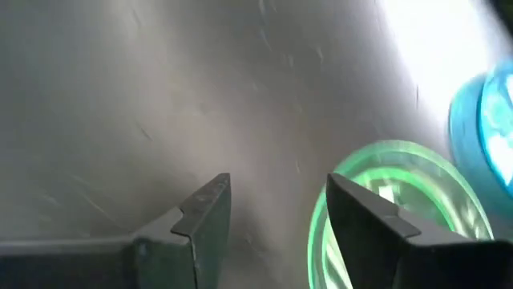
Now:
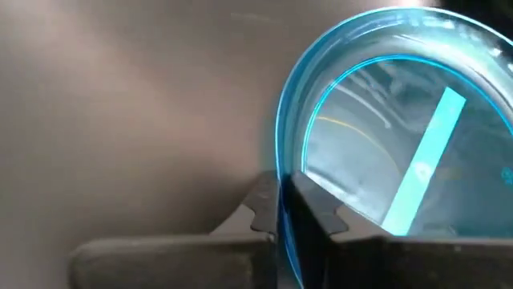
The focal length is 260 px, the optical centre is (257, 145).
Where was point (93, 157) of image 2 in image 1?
[383, 58]
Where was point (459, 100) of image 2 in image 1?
out of view
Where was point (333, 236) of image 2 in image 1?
on the gripper
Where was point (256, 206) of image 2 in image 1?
on the gripper
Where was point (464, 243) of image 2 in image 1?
on the gripper
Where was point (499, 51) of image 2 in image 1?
out of view
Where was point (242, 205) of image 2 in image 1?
on the gripper
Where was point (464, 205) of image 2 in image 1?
out of view
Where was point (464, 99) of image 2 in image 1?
out of view
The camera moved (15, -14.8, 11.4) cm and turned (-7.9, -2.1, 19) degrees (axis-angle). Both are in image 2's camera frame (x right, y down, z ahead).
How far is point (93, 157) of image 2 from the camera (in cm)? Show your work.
Match in image 1: (383, 58)
Lens distortion: small
Without the rotation = (383, 58) rotated by (7.9, 2.1, -19) degrees = (359, -28)
Disparity in x = 359 - 93 = 266 px
Pixels from centre = 359 - 257 = 102 px
Depth = (focal length * move right - pixels from centre * move ahead) / disparity = (260 * 15 - 102 * 11.4) / 266 = (3900 - 1162.8) / 266 = 2737.2 / 266 = 10.3 cm
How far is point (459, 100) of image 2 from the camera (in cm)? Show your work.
Match in image 1: out of view, so can't triangulate
Depth ~ 13.5 cm
